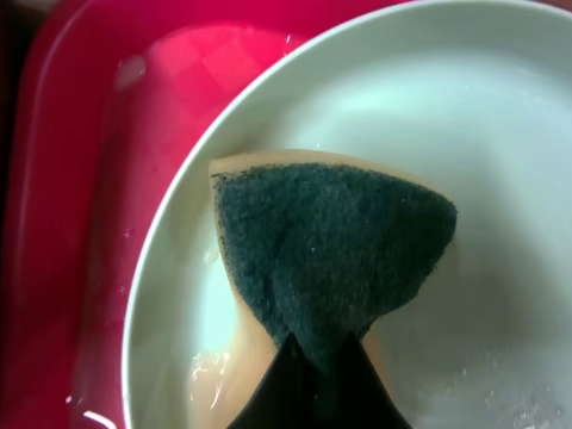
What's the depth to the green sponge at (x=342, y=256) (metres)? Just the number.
0.082
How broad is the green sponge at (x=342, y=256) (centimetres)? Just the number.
5.7
